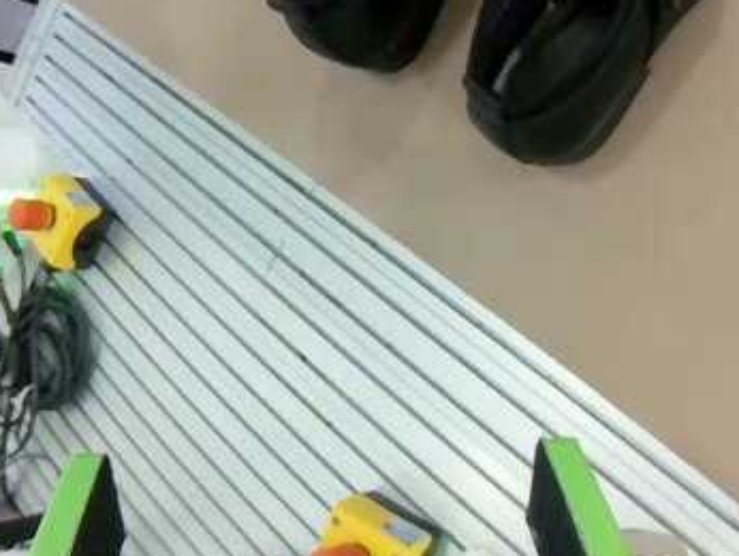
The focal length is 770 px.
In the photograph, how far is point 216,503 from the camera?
72.8cm

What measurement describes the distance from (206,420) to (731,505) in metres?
0.482

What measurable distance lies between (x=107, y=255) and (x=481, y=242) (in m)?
0.515

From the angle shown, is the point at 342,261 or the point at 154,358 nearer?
the point at 342,261

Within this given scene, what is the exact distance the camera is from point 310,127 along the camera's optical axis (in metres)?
0.506

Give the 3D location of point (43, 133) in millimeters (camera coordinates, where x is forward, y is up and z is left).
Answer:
(893, 177, 402)

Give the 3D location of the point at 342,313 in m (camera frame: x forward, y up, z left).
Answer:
(0.655, -0.030, 0.022)

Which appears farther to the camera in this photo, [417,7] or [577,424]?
[577,424]

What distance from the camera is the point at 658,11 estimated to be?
33.2 centimetres

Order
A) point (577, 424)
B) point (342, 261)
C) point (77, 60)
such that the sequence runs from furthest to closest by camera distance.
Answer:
point (77, 60) > point (342, 261) > point (577, 424)

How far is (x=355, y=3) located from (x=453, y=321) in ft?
0.929

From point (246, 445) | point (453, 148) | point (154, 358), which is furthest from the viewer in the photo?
point (154, 358)

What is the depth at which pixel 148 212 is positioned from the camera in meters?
0.785

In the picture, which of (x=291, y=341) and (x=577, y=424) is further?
(x=291, y=341)

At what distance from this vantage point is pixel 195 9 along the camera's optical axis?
0.566 meters

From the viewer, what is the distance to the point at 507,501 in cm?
57.2

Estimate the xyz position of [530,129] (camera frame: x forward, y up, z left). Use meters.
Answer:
(0.356, 0.069, -0.076)

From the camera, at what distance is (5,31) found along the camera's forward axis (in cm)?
226.7

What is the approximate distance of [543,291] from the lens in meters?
0.421

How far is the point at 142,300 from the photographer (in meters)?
0.791

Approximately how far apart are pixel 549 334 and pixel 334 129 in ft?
0.631

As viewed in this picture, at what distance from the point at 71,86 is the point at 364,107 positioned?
0.535 metres

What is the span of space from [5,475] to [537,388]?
715 millimetres
